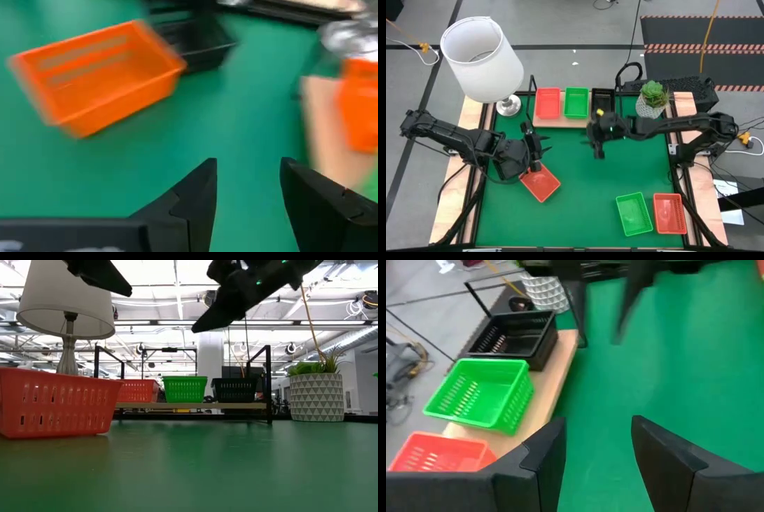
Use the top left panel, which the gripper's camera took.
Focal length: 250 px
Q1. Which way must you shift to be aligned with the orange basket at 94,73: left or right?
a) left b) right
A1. a

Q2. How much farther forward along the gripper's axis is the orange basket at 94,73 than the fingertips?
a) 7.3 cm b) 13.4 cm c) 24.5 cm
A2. c

